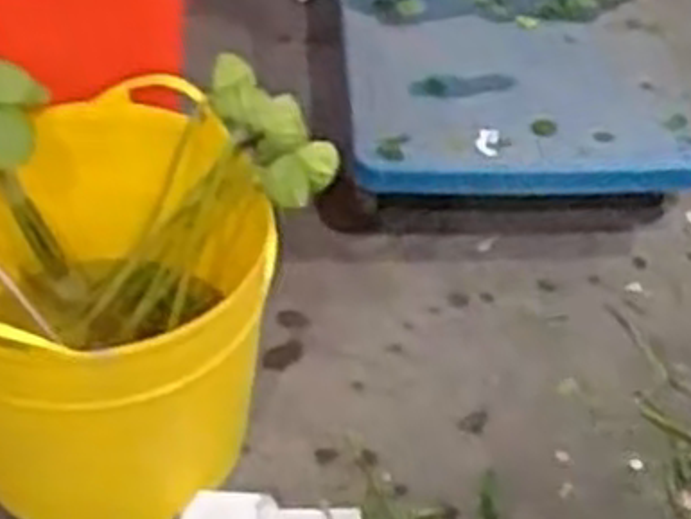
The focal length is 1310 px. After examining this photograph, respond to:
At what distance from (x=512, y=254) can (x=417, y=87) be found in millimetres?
339

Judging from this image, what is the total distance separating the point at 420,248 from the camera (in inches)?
89.66

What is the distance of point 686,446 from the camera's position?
1.923m

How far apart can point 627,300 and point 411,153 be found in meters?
0.455

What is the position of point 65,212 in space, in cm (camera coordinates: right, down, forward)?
(-39.3, -6.6, 189.7)

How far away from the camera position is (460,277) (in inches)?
87.85

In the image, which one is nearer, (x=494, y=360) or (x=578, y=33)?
(x=494, y=360)

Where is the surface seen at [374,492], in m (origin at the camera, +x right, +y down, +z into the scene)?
(0.041, 0.332, 1.867)

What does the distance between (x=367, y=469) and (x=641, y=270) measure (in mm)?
690

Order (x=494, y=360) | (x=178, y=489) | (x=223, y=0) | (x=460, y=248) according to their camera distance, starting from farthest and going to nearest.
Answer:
(x=223, y=0), (x=460, y=248), (x=494, y=360), (x=178, y=489)

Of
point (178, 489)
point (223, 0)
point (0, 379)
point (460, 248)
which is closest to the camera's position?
point (0, 379)

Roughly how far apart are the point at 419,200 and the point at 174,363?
0.842 meters

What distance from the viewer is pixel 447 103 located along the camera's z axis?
7.392 ft

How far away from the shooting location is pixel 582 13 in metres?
2.416

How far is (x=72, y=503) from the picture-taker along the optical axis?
179.1cm

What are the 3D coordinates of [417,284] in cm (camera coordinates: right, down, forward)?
(12.0, 4.2, 218.4)

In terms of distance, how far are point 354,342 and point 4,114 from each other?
0.675 meters

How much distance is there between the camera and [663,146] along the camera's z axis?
213.5 cm

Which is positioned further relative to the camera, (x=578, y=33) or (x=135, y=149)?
(x=578, y=33)

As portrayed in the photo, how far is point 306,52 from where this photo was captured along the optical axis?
2.540 m

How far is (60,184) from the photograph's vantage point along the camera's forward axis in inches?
73.71

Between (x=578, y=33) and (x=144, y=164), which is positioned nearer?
(x=144, y=164)

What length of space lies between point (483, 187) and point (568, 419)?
40.9 cm
